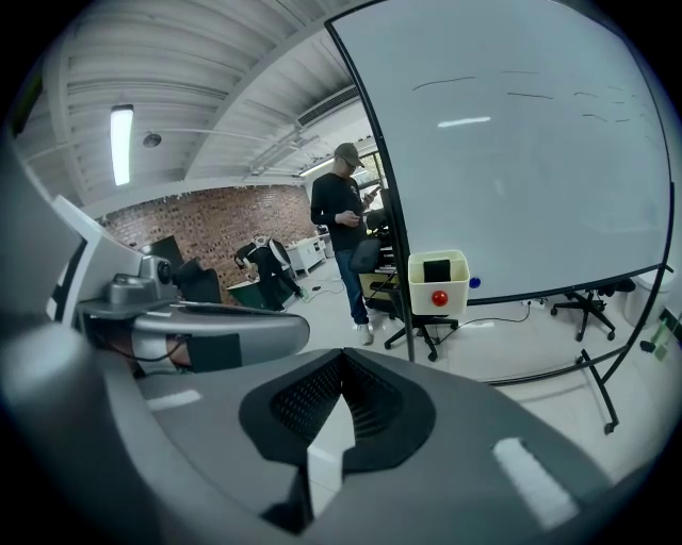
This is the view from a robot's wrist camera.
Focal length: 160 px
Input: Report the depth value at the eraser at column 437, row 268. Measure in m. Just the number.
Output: 0.29
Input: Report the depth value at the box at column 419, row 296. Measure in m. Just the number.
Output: 0.30
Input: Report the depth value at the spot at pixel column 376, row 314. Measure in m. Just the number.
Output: 1.67
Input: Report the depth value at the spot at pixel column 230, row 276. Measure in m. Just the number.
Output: 2.65
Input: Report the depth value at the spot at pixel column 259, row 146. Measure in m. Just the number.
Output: 2.06
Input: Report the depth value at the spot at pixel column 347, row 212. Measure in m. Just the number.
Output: 1.04
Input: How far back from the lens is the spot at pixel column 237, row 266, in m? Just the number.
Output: 2.76
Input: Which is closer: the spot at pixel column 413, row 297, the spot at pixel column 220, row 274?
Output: spot at pixel column 413, row 297
